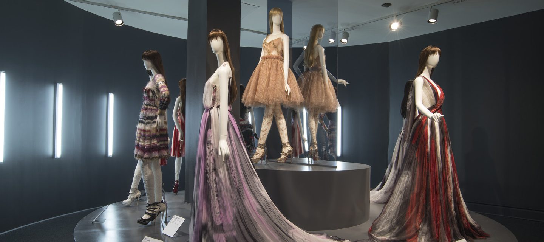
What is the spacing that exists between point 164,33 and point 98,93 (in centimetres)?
179

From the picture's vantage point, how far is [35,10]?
453cm

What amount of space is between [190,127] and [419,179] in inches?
88.9

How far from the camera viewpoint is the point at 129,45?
19.3ft

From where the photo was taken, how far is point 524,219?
5.00 metres

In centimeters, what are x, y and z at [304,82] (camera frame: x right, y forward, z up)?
(36, 374, 43)

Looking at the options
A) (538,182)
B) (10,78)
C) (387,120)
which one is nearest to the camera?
(10,78)

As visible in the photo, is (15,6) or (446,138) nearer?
(446,138)

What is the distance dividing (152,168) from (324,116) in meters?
1.85

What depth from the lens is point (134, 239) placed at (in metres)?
2.79

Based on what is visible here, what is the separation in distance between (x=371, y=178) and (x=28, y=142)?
5967 mm

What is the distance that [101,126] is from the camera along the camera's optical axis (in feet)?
18.0

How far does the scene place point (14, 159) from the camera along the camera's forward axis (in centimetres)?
425

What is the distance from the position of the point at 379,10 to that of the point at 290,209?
4.12 meters

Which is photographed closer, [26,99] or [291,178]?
[291,178]

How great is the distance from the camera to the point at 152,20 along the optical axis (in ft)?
18.9

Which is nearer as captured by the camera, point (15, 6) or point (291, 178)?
point (291, 178)

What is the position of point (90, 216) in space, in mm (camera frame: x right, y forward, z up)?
(-1889, 3506, -999)

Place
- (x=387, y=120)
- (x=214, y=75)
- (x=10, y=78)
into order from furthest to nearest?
(x=387, y=120) → (x=10, y=78) → (x=214, y=75)

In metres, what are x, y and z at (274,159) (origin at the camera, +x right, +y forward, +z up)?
(0.03, 4.42, -0.50)

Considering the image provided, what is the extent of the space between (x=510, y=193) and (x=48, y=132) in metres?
6.92

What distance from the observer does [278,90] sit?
3.20 metres

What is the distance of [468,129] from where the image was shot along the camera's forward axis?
5648mm
